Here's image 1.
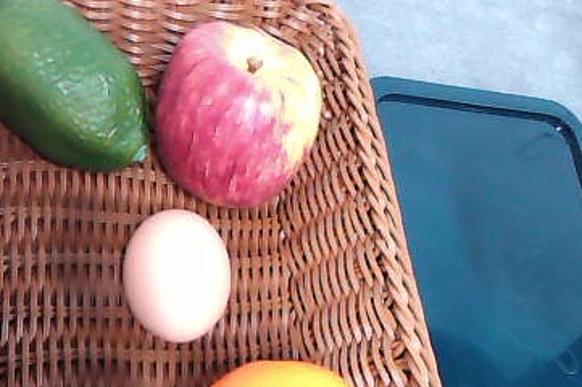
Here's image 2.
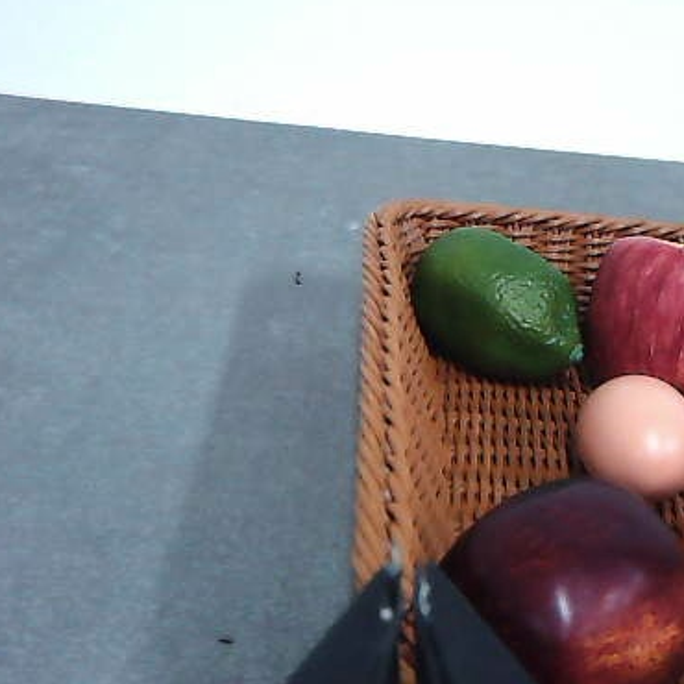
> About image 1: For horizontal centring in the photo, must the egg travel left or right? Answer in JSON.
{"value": "right"}
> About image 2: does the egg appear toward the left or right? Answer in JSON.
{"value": "right"}
